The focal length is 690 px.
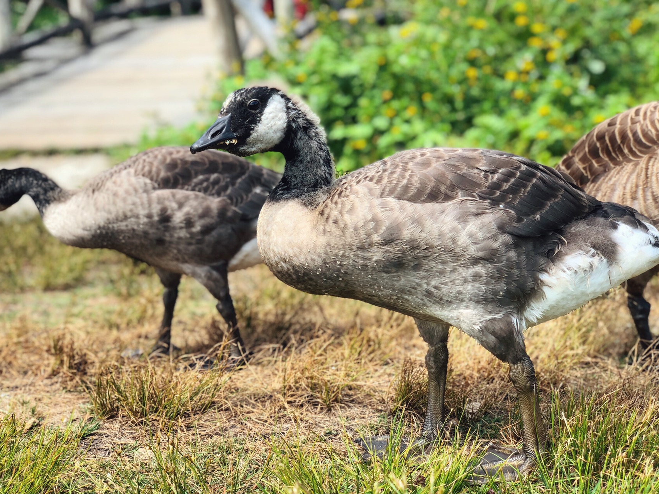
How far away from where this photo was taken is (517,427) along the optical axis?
361cm

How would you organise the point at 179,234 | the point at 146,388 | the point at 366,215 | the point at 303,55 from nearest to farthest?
the point at 366,215 → the point at 146,388 → the point at 179,234 → the point at 303,55

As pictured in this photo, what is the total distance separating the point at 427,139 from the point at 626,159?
3058mm

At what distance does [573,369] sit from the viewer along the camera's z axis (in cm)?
433

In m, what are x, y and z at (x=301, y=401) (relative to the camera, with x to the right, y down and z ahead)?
(-0.16, 0.89, 3.99)

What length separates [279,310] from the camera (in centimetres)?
528

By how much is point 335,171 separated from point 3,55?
12391 mm

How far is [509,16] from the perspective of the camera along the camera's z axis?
8350mm

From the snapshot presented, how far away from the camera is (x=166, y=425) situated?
3.68 meters

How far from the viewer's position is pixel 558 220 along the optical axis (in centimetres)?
319

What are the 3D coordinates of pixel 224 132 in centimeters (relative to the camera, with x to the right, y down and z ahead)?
(-52, -56, 339)

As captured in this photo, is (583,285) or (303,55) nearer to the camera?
(583,285)

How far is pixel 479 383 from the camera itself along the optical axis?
13.4 ft

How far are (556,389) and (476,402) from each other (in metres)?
0.48

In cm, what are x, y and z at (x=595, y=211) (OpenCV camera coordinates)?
(129, -17, 336)

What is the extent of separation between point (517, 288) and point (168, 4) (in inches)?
878

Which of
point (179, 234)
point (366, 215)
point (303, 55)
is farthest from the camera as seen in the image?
point (303, 55)

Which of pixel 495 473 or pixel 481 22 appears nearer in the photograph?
pixel 495 473

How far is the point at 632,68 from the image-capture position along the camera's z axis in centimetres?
792

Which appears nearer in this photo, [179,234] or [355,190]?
[355,190]

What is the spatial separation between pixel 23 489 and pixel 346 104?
562 cm

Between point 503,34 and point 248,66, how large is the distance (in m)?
3.02

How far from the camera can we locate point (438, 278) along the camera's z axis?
3041 mm
